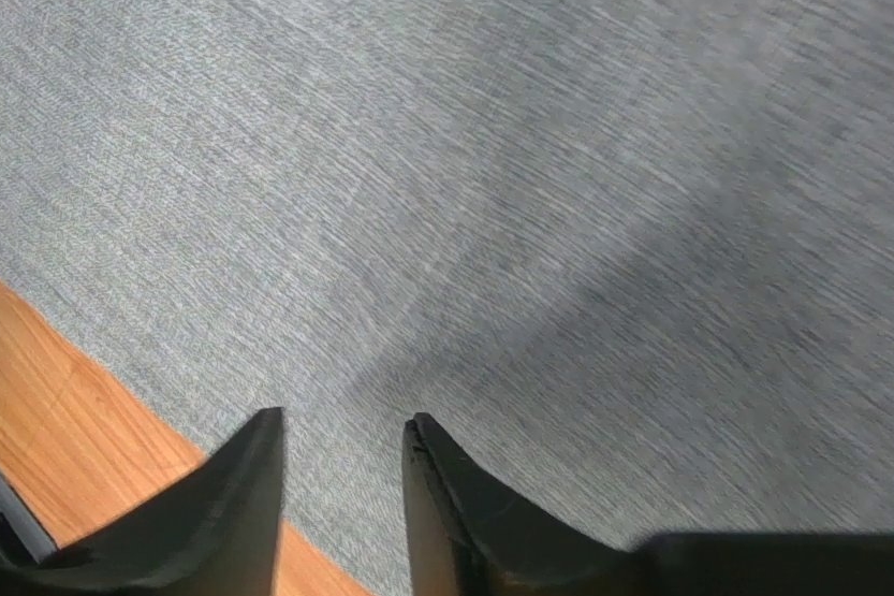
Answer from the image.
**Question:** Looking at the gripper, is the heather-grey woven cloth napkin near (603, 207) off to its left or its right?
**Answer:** right

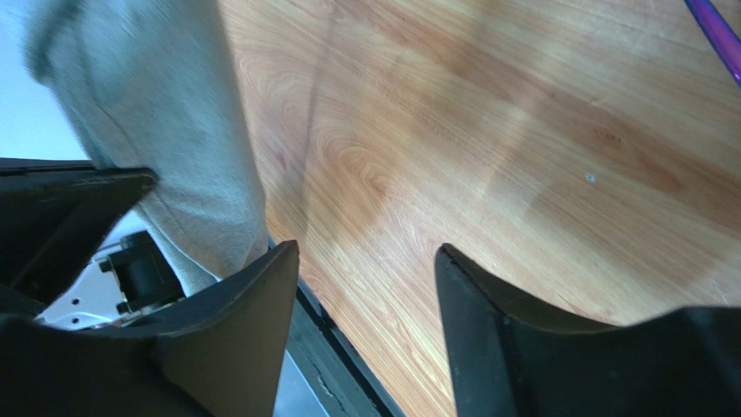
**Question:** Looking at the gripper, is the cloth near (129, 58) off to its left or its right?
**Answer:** left

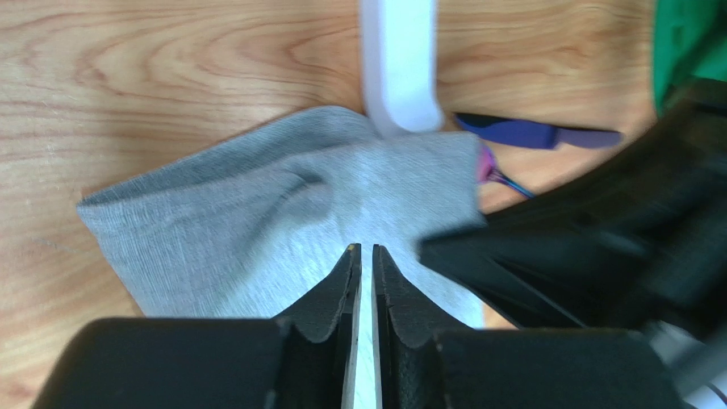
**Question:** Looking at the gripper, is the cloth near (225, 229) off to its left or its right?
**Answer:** left

